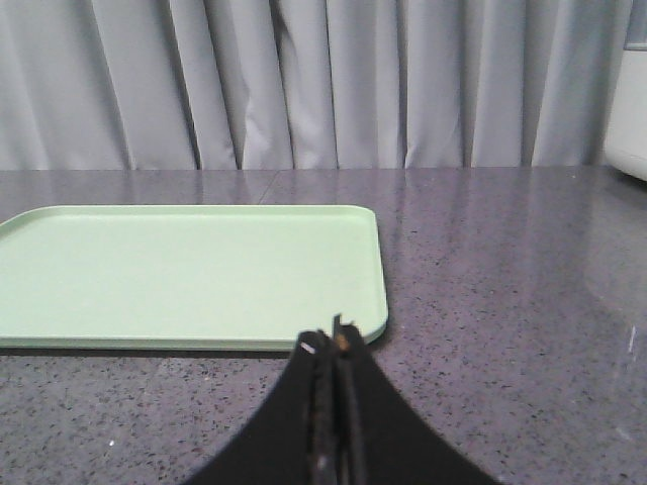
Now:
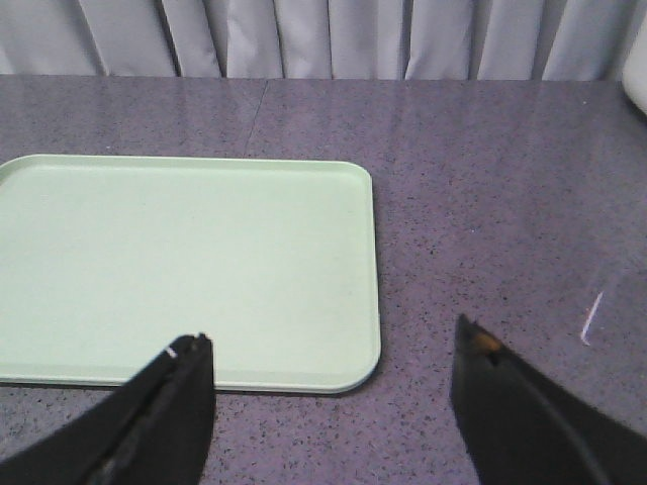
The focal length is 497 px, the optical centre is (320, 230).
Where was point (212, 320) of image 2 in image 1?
[215, 306]
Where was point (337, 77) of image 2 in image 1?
[342, 167]
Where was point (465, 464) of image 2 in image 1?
[487, 407]
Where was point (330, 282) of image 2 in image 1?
[335, 281]
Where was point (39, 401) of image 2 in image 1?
[26, 364]
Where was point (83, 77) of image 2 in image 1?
[111, 171]
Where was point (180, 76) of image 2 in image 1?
[200, 169]
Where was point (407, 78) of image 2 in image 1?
[407, 165]
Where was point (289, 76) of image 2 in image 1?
[299, 167]
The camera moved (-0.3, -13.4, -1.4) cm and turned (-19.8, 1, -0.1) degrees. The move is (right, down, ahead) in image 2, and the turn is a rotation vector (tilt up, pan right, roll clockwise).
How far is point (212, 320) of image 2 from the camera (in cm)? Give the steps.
Match in image 1: (215, 306)
Lens distortion: small
Corrected for the turn = (215, 306) rotated by (19.8, -1, 0.1) degrees = (205, 132)
Parallax in y = 132 - 320 = -188 px
Pixels from centre = 132 - 230 = -98 px
Depth = (focal length * move down - pixels from centre * move ahead) / parallax = (497 * (-13.4) - (-98) * (-1.4)) / (-188) = (-6659.8 - 137.2) / (-188) = -6797 / (-188) = 36.2 cm
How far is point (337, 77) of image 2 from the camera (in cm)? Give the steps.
Match in image 1: (342, 167)
Lens distortion: small
Corrected for the turn = (342, 167) rotated by (19.8, -1, 0.1) degrees = (336, -23)
Parallax in y = -23 - 77 = -100 px
Pixels from centre = -23 - 230 = -253 px
Depth = (focal length * move down - pixels from centre * move ahead) / parallax = (497 * (-13.4) - (-253) * (-1.4)) / (-100) = (-6659.8 - 354.2) / (-100) = -7014 / (-100) = 70.1 cm
